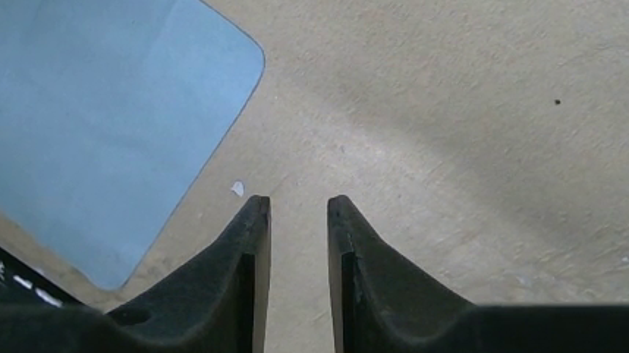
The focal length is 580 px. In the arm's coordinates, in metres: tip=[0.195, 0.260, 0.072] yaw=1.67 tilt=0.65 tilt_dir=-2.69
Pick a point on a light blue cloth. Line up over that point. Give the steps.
Light blue cloth: at (69, 85)
Where the gripper would land: (343, 141)
Gap right in the image ≈ -0.110 m
Gap up in the image ≈ 0.016 m
Image right, in the arm's axes = (cos(yaw), sin(yaw)) = (cos(1.67), sin(1.67)) = (-0.099, 0.995)
Image up, in the arm's axes = (-sin(yaw), cos(yaw)) = (-0.995, -0.099)
Move = gap right × image right + gap up × image up = -0.110 × (-0.099, 0.995) + 0.016 × (-0.995, -0.099) = (-0.005, -0.111) m
New position = tip + move = (0.195, 0.260) + (-0.005, -0.111) = (0.190, 0.149) m
Distance to move = √((-0.005)² + (-0.111)²) = 0.111 m
Lined up already (within 0.02 m)? 0.111 ≥ 0.02, so no
